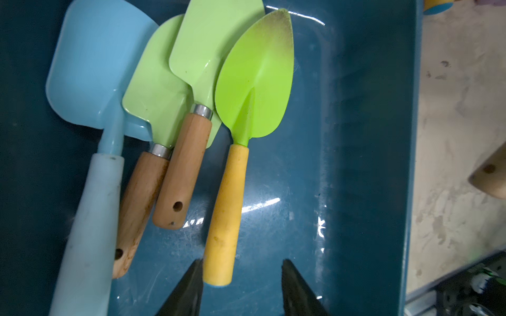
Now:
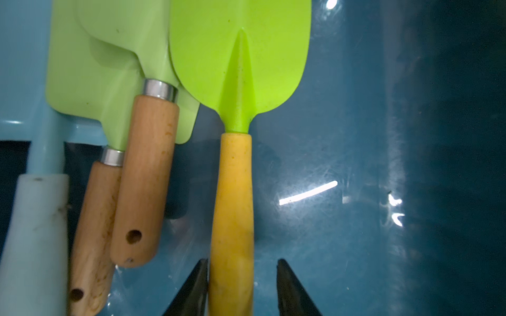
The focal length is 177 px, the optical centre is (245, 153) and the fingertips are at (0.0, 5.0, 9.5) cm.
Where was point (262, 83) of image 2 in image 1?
[257, 121]
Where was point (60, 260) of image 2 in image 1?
[116, 223]
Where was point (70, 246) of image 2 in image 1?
[119, 214]
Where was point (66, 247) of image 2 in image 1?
[118, 214]
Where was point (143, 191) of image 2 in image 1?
[188, 175]
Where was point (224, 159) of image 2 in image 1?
[232, 160]
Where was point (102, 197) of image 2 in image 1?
[150, 178]
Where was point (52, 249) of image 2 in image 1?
[114, 212]
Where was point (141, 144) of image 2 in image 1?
[192, 144]
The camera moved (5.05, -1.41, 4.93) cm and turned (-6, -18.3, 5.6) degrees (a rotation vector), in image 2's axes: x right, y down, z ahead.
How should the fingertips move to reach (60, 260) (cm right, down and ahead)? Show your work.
Same point in image 1: (116, 223)
Lens distortion: small
With the camera's turn undone = (116, 223) rotated by (6, 18.3, -5.6) degrees = (196, 201)
Shift in x = 196 − 60 = 136 px
Pixels from centre = 196 − 245 = -49 px
Depth = (focal length × move right − pixels from centre × move ahead) / shift = (177 × 5.05 − (-49) × 4.93) / 136 = (893.85 − (-241.57)) / 136 = 1135.42 / 136 = 8.3 cm
Right of the camera ≈ -8.7 cm
Down from the camera ≈ 4.8 cm
From the fingertips = (right, down, depth) − fingertips = (-8.7, 4.8, 8.3) − (0.0, 5.0, 9.5) = (-8.7, -0.2, -1.2) cm
Would closing now pinch that exact spot? no
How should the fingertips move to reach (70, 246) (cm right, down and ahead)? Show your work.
Same point in image 1: (119, 214)
Lens distortion: small
With the camera's turn undone = (119, 214) rotated by (6, 18.3, -5.6) degrees = (197, 194)
Shift in x = 197 − 70 = 127 px
Pixels from centre = 197 − 245 = -48 px
Depth = (focal length × move right − pixels from centre × move ahead) / shift = (177 × 5.05 − (-48) × 4.93) / 127 = (893.85 − (-236.64)) / 127 = 1130.49 / 127 = 8.9 cm
Right of the camera ≈ -8.8 cm
Down from the camera ≈ 4.4 cm
From the fingertips = (right, down, depth) − fingertips = (-8.8, 4.4, 8.9) − (0.0, 5.0, 9.5) = (-8.8, -0.6, -0.6) cm
Would closing now pinch that exact spot? no
